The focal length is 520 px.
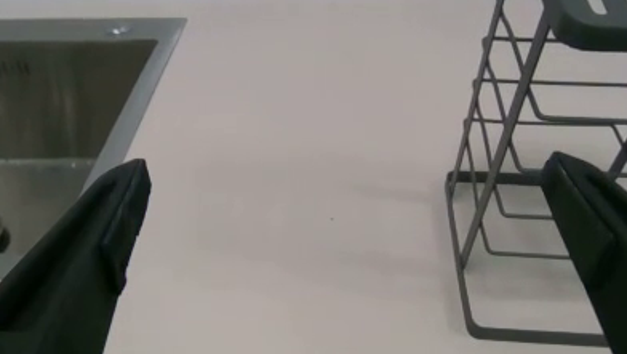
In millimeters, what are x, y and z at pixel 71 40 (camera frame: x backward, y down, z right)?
(-631, -161, -289)

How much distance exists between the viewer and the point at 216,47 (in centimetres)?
61.8

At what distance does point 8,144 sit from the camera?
697 mm

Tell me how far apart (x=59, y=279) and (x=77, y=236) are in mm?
13

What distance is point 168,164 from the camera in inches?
17.86

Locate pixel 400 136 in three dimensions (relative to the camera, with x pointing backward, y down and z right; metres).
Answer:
(-0.483, -0.036, 0.079)

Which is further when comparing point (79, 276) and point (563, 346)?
point (563, 346)

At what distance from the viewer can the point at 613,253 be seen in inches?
3.99

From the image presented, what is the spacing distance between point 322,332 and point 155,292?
4.58 inches

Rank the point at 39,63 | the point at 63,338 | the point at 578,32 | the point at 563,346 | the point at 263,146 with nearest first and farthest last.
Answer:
the point at 63,338, the point at 578,32, the point at 563,346, the point at 263,146, the point at 39,63

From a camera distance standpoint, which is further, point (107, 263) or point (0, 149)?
point (0, 149)

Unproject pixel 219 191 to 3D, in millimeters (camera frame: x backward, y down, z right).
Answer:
(-426, 12, -76)

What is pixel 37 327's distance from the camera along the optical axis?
0.254 feet

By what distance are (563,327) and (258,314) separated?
0.195 metres

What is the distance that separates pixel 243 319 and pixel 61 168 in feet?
1.566

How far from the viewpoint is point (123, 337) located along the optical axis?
1.056 feet

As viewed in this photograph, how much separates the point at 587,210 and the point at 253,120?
41.5 cm

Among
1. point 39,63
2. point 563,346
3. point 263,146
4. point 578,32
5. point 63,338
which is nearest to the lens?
point 63,338

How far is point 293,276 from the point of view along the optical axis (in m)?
0.359

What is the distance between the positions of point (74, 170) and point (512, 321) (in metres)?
0.584

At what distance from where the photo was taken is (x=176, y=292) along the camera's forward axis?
0.349 meters

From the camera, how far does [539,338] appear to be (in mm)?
319
